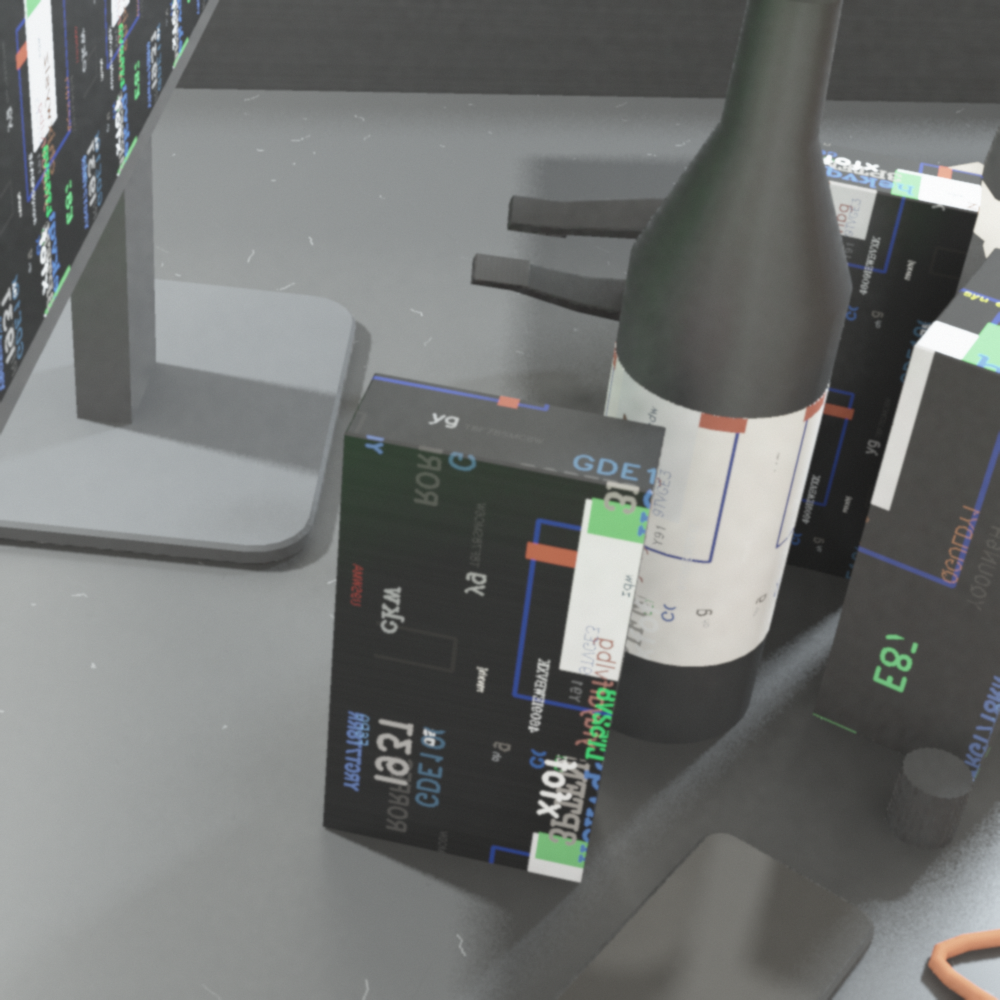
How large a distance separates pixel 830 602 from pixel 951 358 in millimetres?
189

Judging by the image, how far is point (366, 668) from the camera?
0.562m

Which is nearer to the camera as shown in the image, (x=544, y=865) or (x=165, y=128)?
(x=544, y=865)

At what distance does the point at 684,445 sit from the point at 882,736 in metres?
0.165

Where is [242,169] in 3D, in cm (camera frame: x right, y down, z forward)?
(-15.4, -19.8, 103.1)

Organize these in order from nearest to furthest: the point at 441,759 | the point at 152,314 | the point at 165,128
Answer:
the point at 441,759
the point at 152,314
the point at 165,128

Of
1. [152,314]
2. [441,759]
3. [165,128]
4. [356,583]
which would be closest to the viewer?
[356,583]

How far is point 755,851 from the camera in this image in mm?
610

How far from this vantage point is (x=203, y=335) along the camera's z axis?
2.799 ft

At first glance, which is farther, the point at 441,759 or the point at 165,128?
the point at 165,128

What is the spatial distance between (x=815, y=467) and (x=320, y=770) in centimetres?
25.1

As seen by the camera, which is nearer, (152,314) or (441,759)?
(441,759)

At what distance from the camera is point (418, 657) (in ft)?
1.822

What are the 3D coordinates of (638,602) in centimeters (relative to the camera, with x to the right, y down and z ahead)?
(5.1, 3.7, 62.8)

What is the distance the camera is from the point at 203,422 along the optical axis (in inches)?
31.14

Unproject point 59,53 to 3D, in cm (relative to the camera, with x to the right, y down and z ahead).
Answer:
(-14.1, -14.3, 55.0)

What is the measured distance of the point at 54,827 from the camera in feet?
1.960

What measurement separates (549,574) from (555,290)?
1.145 feet

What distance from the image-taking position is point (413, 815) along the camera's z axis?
59.7 cm

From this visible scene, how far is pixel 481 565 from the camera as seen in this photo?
529mm

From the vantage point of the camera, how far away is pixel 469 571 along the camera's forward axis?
0.532 metres

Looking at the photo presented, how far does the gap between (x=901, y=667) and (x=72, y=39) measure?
0.372 metres

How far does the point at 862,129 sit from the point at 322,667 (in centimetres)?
67.2
